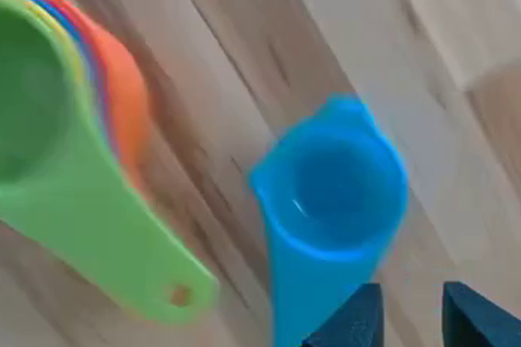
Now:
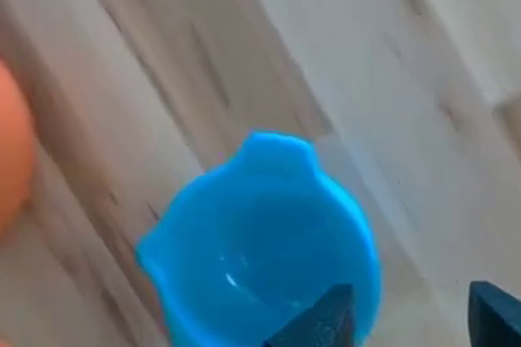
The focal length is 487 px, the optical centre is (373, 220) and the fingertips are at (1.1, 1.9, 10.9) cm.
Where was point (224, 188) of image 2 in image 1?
[308, 140]
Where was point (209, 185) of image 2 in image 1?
[299, 137]
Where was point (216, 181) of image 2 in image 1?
[304, 134]
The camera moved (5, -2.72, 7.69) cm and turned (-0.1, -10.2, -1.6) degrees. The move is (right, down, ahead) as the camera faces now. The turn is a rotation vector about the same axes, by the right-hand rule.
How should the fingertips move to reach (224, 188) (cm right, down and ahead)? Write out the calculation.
Same point in image 1: (308, 140)
Lens distortion: small
With the camera's turn undone = (308, 140) rotated by (0.1, 10.2, 1.6) degrees = (397, 139)
Shift in x = 397 - 224 = 173 px
Pixels from centre = 397 - 373 = 24 px
Depth = (focal length * move right - pixels from centre * move ahead) / shift = (487 * 5 - 24 * 7.69) / 173 = (2435 - 184.56) / 173 = 2250.44 / 173 = 13.0 cm
Right of the camera = (x - centre x) * depth / focal length = (224 - 373) * 13.0 / 487 = -4.0 cm
Down from the camera = (y - centre y) * depth / focal length = (188 - 220) * 13.0 / 487 = -0.9 cm
From the fingertips = (right, down, depth) - fingertips = (-4.0, -0.9, 13.0) - (1.1, 1.9, 10.9) = (-5.1, -2.8, 2.1) cm
Between the fingers? no
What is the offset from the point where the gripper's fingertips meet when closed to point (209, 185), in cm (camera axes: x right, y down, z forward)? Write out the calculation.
Same point in image 1: (299, 137)
Lens distortion: small
With the camera's turn undone = (299, 137) rotated by (0.1, 10.2, 1.6) degrees = (389, 136)
Shift in x = 389 - 209 = 180 px
Pixels from centre = 389 - 373 = 16 px
Depth = (focal length * move right - pixels from centre * move ahead) / shift = (487 * 5 - 16 * 7.69) / 180 = (2435 - 123.04) / 180 = 2311.96 / 180 = 12.8 cm
Right of the camera = (x - centre x) * depth / focal length = (209 - 373) * 12.8 / 487 = -4.3 cm
Down from the camera = (y - centre y) * depth / focal length = (185 - 220) * 12.8 / 487 = -0.9 cm
From the fingertips = (right, down, depth) - fingertips = (-4.3, -0.9, 12.8) - (1.1, 1.9, 10.9) = (-5.4, -2.8, 1.9) cm
Between the fingers? no
